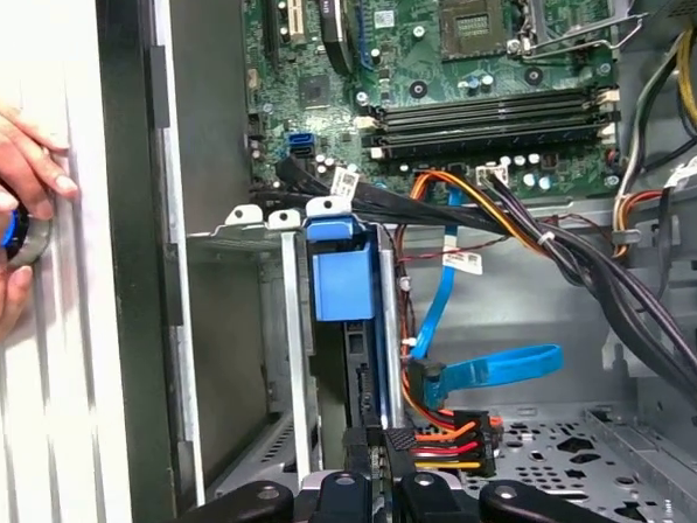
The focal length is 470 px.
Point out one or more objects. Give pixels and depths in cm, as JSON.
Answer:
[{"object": "drive cage", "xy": [238, 224], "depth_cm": 18.5}]

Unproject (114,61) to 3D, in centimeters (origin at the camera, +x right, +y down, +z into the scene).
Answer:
(-8.8, -7.6, 17.5)

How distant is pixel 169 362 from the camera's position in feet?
0.571

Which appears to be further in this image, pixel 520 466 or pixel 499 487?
pixel 520 466

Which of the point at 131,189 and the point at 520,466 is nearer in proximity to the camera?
the point at 131,189

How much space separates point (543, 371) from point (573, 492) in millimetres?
77

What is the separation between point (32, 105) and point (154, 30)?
0.273 m

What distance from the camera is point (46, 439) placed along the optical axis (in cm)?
37.2

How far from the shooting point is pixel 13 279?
34.7 centimetres

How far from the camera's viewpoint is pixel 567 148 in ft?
0.992

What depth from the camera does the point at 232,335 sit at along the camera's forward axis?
274mm

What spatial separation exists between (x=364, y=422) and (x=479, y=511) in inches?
3.12

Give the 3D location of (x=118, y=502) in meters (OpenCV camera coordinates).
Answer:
(-0.184, 0.192, 0.361)

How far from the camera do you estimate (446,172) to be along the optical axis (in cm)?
27.8

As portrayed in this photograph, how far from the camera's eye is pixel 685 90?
271 mm

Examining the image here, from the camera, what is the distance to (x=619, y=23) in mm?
283

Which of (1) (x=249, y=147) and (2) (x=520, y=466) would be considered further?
(1) (x=249, y=147)

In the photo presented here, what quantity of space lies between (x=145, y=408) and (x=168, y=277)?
5.0cm
